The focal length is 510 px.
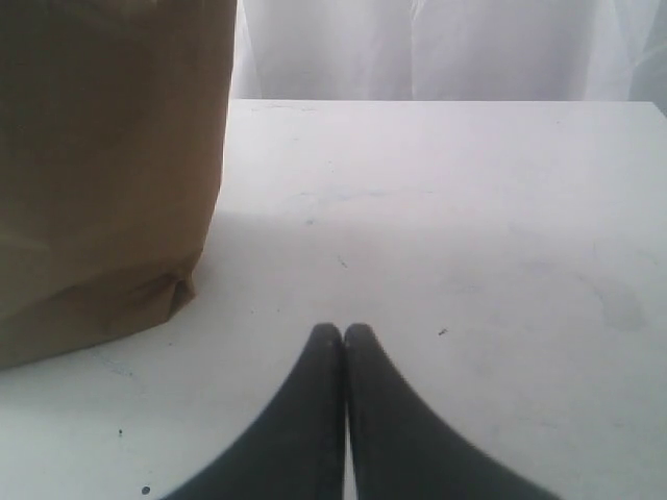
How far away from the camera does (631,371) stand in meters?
0.31

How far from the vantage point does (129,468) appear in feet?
0.91

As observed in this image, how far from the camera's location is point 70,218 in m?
0.29

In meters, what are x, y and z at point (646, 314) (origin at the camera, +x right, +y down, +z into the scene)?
(0.213, 0.058, 0.352)

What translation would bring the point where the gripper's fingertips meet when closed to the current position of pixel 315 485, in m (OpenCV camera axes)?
(-0.004, -0.004, -0.060)

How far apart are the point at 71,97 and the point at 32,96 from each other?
0.052 feet

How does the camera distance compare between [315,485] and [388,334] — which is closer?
[315,485]

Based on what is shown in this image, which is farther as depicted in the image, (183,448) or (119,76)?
(183,448)

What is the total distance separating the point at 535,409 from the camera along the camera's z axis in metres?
0.29

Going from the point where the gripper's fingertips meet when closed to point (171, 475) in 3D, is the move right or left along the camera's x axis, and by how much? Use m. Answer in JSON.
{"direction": "left", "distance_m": 0.086}

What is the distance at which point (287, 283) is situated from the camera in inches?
15.65

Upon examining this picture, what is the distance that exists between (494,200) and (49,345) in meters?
0.38

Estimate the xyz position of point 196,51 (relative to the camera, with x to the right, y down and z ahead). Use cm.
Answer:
(-6.9, -9.0, 26.3)

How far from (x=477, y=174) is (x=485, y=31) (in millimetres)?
287

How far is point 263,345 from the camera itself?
1.131 ft

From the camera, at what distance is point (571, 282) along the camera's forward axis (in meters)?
0.38

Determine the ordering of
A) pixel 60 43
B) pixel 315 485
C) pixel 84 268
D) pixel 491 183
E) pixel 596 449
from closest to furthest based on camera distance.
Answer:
pixel 315 485 < pixel 60 43 < pixel 596 449 < pixel 84 268 < pixel 491 183

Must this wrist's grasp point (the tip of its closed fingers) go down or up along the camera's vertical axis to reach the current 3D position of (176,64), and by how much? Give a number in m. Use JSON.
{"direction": "up", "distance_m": 0.117}

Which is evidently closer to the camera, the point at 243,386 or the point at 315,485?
the point at 315,485

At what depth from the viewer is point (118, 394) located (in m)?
0.32

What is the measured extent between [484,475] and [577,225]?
430 millimetres

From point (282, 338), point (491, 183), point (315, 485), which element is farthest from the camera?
point (491, 183)

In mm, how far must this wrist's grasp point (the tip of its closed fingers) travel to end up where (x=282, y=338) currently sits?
236

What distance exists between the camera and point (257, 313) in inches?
14.66

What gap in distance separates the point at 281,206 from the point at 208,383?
21.3 centimetres

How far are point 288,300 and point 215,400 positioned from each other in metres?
0.10

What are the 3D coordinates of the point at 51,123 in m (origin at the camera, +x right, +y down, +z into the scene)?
(-0.136, -0.051, 0.251)
